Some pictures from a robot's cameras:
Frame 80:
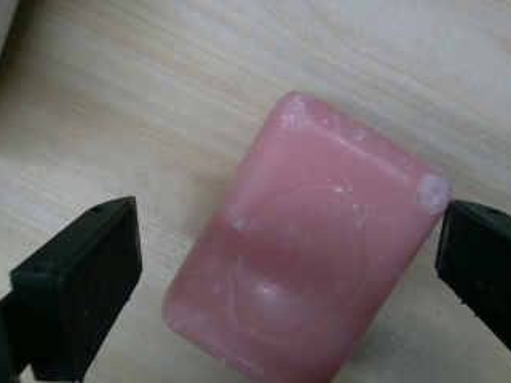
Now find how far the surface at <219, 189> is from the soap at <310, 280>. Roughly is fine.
about 5 centimetres

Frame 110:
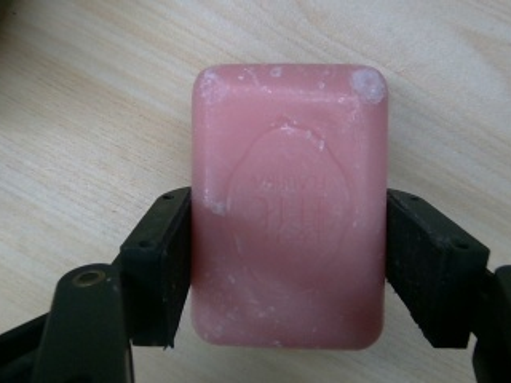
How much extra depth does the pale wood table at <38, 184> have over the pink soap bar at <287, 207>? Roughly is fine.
about 5 centimetres

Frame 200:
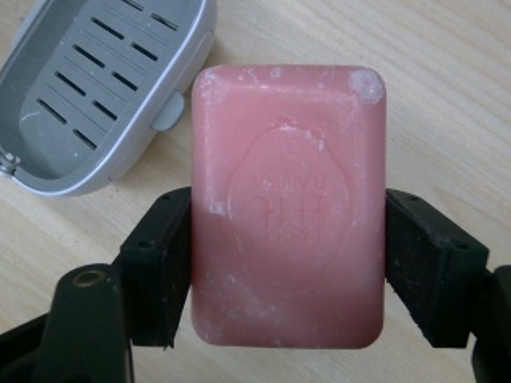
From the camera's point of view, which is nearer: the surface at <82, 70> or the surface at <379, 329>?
the surface at <379, 329>

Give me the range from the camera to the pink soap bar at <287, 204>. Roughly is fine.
about 9 centimetres

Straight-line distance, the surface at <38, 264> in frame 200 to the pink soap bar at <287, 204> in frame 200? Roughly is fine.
about 18 centimetres

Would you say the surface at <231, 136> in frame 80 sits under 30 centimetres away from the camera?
yes

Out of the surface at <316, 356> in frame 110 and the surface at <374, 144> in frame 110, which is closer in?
the surface at <374, 144> in frame 110

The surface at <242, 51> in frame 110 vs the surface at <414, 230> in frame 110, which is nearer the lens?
the surface at <414, 230> in frame 110

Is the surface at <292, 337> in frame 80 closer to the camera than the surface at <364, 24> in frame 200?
yes

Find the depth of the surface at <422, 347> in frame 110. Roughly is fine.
about 12 centimetres

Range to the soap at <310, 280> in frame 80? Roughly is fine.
about 9 centimetres

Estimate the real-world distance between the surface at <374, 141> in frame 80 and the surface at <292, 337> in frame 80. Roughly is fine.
about 5 centimetres

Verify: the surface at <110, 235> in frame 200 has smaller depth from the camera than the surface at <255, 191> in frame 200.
no

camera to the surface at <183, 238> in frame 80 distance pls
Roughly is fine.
about 12 centimetres

